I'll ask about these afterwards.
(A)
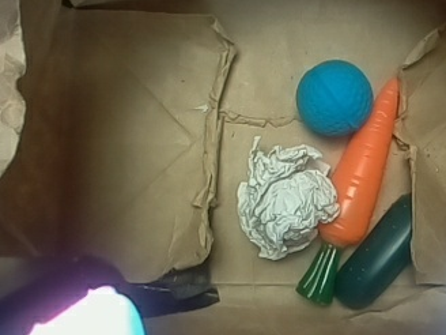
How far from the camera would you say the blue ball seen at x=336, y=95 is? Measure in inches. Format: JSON {"estimate_in": 8.4}
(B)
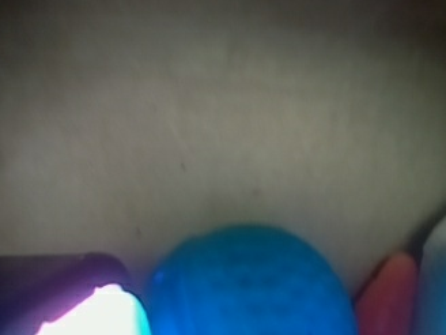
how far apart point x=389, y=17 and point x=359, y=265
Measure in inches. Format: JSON {"estimate_in": 2.1}
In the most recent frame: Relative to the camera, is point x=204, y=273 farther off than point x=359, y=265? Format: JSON {"estimate": false}
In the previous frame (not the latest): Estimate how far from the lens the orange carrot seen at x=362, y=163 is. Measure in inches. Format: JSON {"estimate_in": 8.9}
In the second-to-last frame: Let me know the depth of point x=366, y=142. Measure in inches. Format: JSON {"estimate_in": 8.9}
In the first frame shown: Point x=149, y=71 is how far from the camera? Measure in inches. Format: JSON {"estimate_in": 10.0}
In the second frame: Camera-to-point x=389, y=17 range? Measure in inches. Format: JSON {"estimate_in": 3.5}
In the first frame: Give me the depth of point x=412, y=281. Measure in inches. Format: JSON {"estimate_in": 9.2}
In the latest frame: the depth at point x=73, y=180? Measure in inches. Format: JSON {"estimate_in": 3.8}
